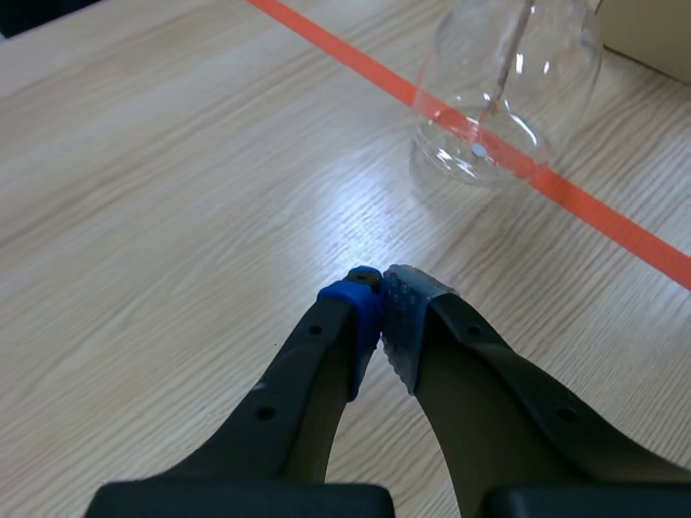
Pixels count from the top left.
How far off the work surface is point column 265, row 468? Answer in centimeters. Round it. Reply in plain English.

Point column 265, row 468 is 14 centimeters above the work surface.

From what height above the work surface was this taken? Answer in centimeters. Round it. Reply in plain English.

The lens's height over the work surface is 20 centimeters.

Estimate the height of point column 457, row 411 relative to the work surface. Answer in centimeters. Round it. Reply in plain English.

Relative to the work surface, the height of point column 457, row 411 is 11 centimeters.

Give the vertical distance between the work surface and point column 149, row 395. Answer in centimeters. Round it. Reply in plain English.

Point column 149, row 395 is 0 centimeters above the work surface.

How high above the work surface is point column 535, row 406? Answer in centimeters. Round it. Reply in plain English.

Point column 535, row 406 is 13 centimeters above the work surface.

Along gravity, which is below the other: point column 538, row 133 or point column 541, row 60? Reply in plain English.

Of point column 538, row 133 and point column 541, row 60, point column 538, row 133 is lower.

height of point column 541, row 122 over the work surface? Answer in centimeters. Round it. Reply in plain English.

Relative to the work surface, the height of point column 541, row 122 is 4 centimeters.

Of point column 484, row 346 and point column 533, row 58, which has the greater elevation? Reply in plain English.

Of point column 484, row 346 and point column 533, row 58, point column 484, row 346 is higher.

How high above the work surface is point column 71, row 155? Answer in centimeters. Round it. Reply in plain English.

Relative to the work surface, the height of point column 71, row 155 is 0 centimeters.

